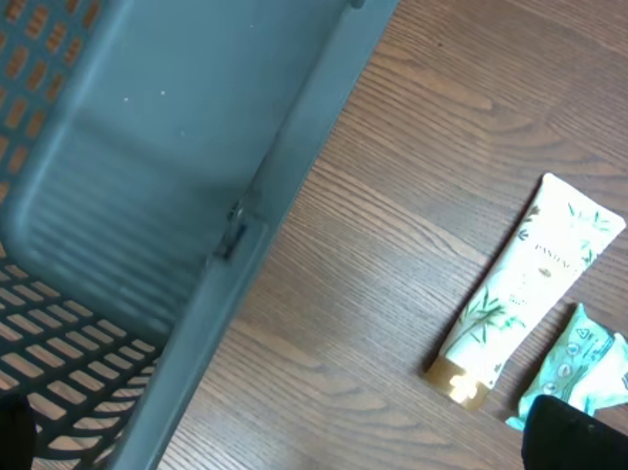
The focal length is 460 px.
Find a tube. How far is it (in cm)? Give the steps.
Position in the image: (570, 228)
Endpoints: (457, 402), (586, 198)
Size in pixels = √((586 - 457)² + (402 - 198)²) = 241 px
Real size ≈ 21.2 cm
Distance = focal length × real size / size in pixels = 460 × 21.2 / 241 = 40.5 cm
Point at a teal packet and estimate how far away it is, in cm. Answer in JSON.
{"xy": [598, 372], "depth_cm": 36.6}
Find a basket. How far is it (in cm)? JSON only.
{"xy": [69, 141], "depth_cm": 46.4}
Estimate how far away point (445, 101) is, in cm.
42.4
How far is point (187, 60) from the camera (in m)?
0.452
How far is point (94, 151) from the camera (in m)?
0.460
